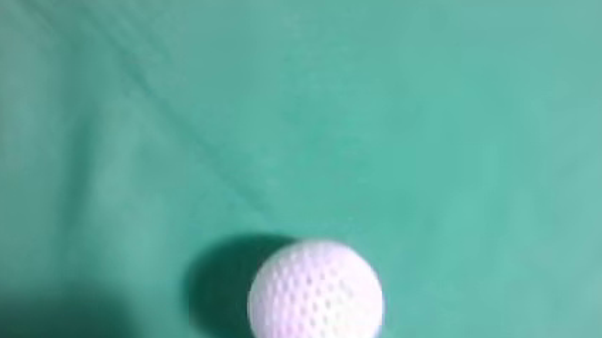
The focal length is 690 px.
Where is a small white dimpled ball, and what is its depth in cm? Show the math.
Location: (315, 300)
Edges: (249, 307), (384, 307)
Apparent size = 384 - 249 = 135 px
True size ≈ 3.9 cm
Depth = focal length · true size / apparent size = 690 · 3.9 / 135 = 19.9 cm
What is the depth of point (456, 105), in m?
0.230
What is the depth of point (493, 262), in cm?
23.1
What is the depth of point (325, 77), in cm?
22.9
